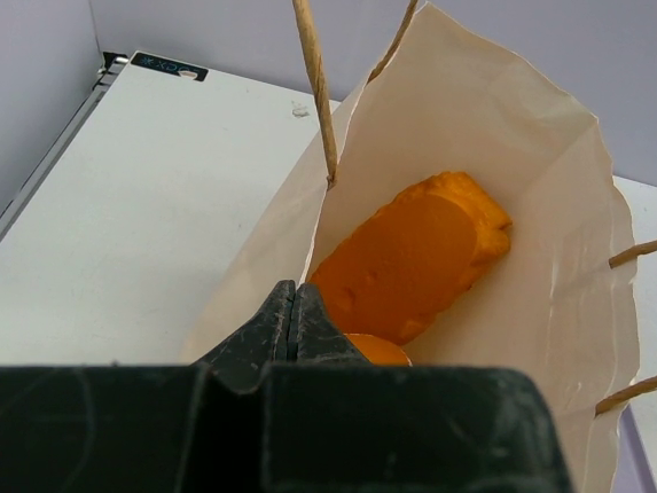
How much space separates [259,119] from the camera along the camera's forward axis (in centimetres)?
64.4

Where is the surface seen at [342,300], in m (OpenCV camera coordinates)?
(0.010, 0.042, 0.349)

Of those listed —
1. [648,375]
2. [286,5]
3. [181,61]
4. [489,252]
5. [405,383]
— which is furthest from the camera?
[181,61]

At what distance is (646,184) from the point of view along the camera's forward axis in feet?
2.55

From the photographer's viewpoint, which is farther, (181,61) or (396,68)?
(181,61)

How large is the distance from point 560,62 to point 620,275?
1.818ft

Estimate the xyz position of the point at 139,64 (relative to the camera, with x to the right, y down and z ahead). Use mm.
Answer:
(-282, -271, 656)

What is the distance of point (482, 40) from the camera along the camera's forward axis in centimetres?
25.4

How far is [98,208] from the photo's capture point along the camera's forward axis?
1.625 ft

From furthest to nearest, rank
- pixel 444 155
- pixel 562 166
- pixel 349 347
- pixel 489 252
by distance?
pixel 444 155
pixel 489 252
pixel 562 166
pixel 349 347

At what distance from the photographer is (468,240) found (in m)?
0.29

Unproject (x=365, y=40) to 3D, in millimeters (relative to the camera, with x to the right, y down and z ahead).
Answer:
(52, -294, 640)

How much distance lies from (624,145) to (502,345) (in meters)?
0.65

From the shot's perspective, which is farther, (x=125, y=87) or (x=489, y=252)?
(x=125, y=87)

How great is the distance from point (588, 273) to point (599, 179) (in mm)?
53

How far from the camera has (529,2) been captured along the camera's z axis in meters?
0.58

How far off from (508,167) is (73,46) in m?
0.60

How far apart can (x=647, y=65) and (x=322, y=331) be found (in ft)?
2.41

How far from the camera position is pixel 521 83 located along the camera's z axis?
0.26m

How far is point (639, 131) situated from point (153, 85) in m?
0.74

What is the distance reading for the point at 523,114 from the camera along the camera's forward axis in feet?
0.87

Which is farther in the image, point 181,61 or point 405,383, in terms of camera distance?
point 181,61

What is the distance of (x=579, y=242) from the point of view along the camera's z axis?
0.758ft
